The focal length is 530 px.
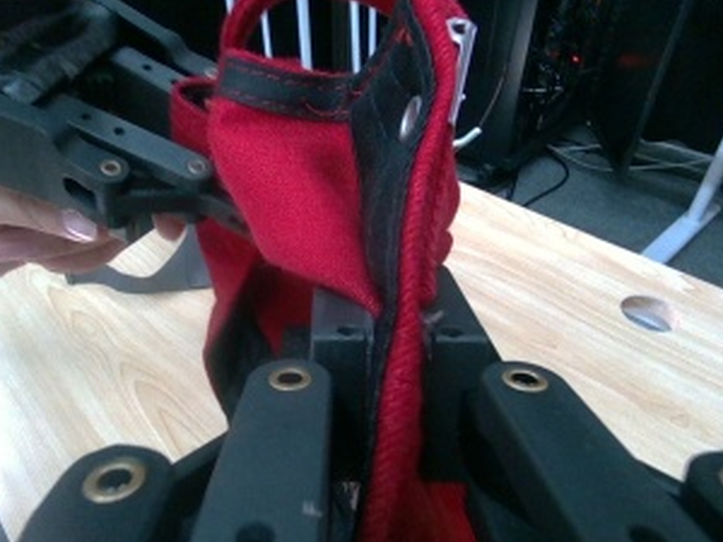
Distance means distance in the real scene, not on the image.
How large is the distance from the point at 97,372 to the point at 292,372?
0.43 m

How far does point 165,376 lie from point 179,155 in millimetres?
338

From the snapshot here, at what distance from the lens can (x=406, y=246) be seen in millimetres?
79

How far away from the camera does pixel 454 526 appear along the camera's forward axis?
0.270 ft

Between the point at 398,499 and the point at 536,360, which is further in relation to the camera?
the point at 536,360

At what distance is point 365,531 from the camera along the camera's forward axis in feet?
0.24

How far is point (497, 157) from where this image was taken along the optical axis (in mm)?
1855

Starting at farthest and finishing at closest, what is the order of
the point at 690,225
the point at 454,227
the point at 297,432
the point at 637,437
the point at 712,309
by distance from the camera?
the point at 690,225
the point at 454,227
the point at 712,309
the point at 637,437
the point at 297,432

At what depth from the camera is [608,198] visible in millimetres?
1835

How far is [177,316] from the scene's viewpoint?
1.629ft

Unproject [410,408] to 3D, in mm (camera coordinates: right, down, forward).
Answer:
(7, 20, 75)

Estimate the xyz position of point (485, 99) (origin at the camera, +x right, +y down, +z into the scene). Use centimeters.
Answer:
(40.1, -55.8, 174.1)

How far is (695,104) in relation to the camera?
6.273 feet

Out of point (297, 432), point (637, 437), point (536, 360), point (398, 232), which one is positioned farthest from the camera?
point (536, 360)

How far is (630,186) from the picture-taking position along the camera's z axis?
74.30 inches

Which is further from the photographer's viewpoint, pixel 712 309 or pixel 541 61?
pixel 541 61

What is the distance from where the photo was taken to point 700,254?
1590 mm

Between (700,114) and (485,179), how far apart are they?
2.548 feet

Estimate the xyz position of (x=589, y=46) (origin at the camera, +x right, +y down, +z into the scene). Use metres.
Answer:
(0.817, -0.809, 1.947)

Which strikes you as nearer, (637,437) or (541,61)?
(637,437)

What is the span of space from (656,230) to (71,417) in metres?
1.74

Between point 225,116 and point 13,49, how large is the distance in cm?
6.9

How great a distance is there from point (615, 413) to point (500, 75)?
4.845ft
